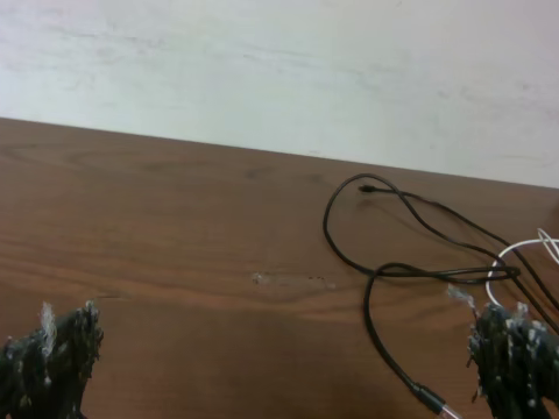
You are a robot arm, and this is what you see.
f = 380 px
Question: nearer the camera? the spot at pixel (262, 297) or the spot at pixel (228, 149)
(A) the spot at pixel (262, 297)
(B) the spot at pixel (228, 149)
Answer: A

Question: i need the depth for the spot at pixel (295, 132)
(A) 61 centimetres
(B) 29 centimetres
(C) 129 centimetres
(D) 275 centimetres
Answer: A

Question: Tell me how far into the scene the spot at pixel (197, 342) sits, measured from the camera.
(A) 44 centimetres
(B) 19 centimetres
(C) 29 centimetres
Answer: C

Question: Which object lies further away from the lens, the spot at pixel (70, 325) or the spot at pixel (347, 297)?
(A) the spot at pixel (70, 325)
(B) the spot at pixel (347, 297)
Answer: B

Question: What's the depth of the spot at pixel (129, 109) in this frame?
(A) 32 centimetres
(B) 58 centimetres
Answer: B

